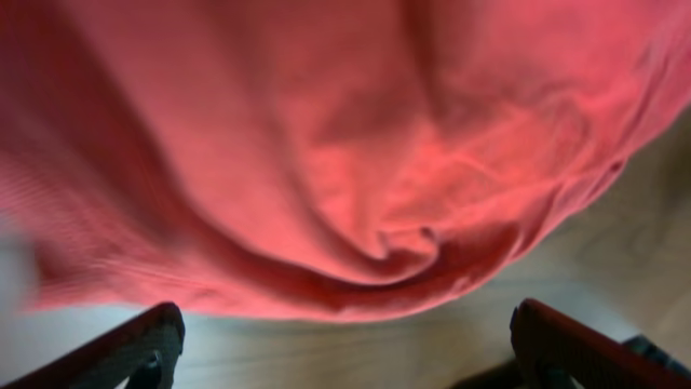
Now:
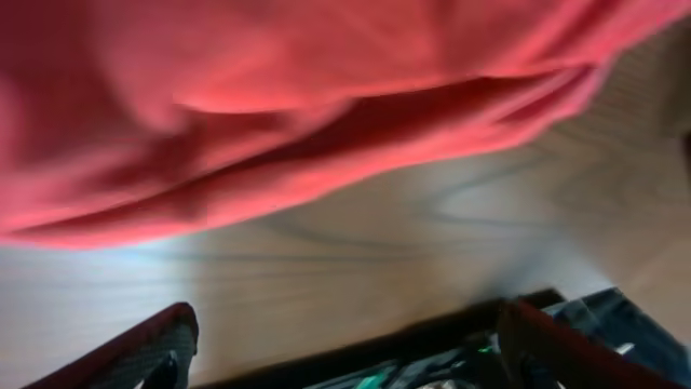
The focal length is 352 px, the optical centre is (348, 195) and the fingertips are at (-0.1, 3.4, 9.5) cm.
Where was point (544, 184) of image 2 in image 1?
[571, 247]
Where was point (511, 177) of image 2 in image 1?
[545, 244]
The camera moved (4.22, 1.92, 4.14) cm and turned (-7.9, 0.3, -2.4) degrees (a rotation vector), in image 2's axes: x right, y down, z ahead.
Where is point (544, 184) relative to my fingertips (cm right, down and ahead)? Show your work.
Match in image 1: (571, 247)
Lens distortion: small
Corrected for the turn = (571, 247) rotated by (7.9, -0.3, 2.4) degrees = (564, 207)
Disparity in y = 207 - 184 = 23 px
Pixels from centre = 207 - 195 = 12 px
Depth = (focal length * move down - pixels from centre * move ahead) / disparity = (352 * 1.92 - 12 * 4.14) / 23 = (675.84 - 49.68) / 23 = 626.16 / 23 = 27.2 cm
Right of the camera ≈ 15.3 cm
Down from the camera ≈ -0.9 cm
From the fingertips = (right, down, depth) - fingertips = (15.3, -0.9, 27.2) - (-0.1, 3.4, 9.5) = (15.4, -4.3, 17.7) cm
If I closed now, would that point be between the fingertips? no
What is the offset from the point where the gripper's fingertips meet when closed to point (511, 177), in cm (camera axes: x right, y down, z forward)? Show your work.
Match in image 1: (545, 244)
Lens distortion: small
Corrected for the turn = (545, 244) rotated by (7.9, -0.3, 2.4) degrees = (539, 203)
Disparity in x = 539 - 511 = 28 px
Pixels from centre = 539 - 348 = 191 px
Depth = (focal length * move right - pixels from centre * move ahead) / disparity = (352 * 4.22 - 191 * 4.14) / 28 = (1485.44 - 790.74) / 28 = 694.7 / 28 = 24.8 cm
Right of the camera = (x - centre x) * depth / focal length = (511 - 348) * 24.8 / 352 = 11.5 cm
Down from the camera = (y - centre y) * depth / focal length = (177 - 195) * 24.8 / 352 = -1.3 cm
From the fingertips = (right, down, depth) - fingertips = (11.5, -1.3, 24.8) - (-0.1, 3.4, 9.5) = (11.6, -4.7, 15.3) cm
If I closed now, would that point be between the fingertips? no
